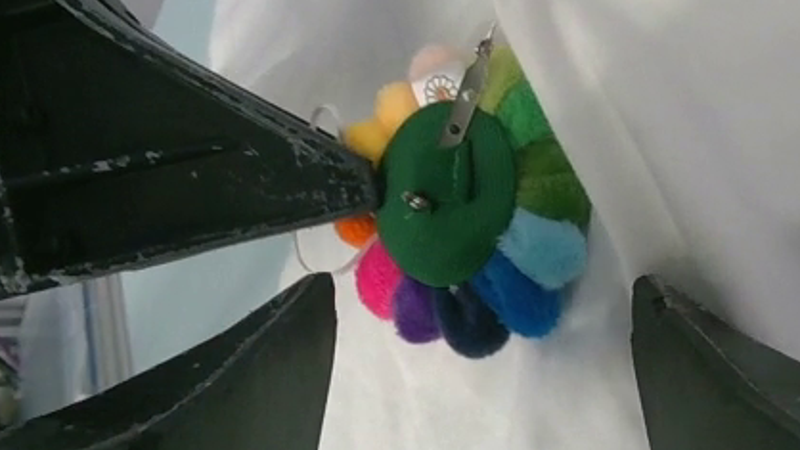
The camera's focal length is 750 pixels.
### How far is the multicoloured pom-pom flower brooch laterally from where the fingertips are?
2 millimetres left

